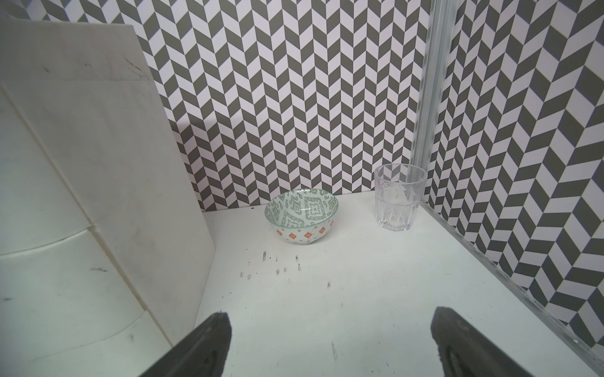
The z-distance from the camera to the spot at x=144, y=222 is 17.8 cm.
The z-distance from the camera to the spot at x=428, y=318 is 23.5 cm.
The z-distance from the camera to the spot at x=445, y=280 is 27.9 cm.
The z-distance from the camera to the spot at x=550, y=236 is 27.2 cm.
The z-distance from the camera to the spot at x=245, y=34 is 37.2 cm.
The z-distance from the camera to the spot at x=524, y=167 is 29.6 cm.
